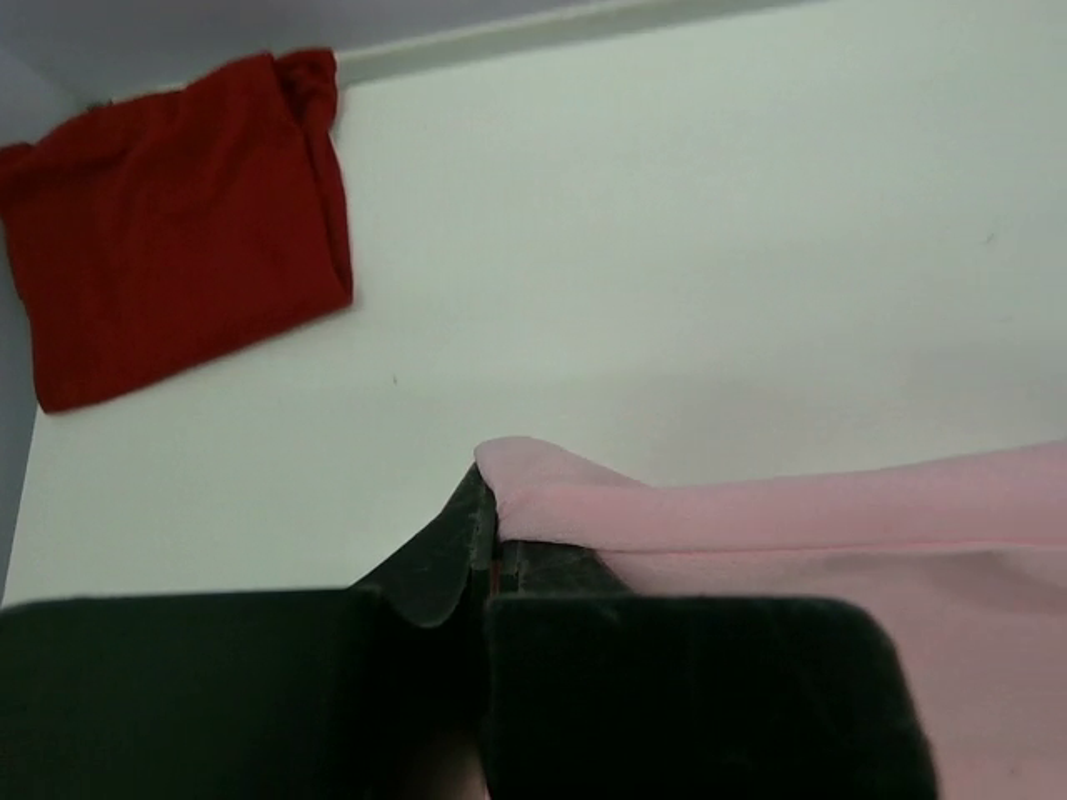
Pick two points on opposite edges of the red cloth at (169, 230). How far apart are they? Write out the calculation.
Real size ≈ 24.7 cm
Edge pixels: (15, 283), (339, 173)
Size in the image = √((339 − 15)² + (283 − 173)²) = 342 px
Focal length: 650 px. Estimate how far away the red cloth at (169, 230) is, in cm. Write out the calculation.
Depth = focal length × real size / size in the image = 650 × 24.7 / 342 = 46.9 cm
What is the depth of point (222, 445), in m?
0.431
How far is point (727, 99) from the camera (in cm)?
42.9
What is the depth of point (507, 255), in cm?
42.8
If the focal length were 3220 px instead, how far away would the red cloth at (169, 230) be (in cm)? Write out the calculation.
Depth = focal length × real size / size in the image = 3220 × 24.7 / 342 = 232.6 cm
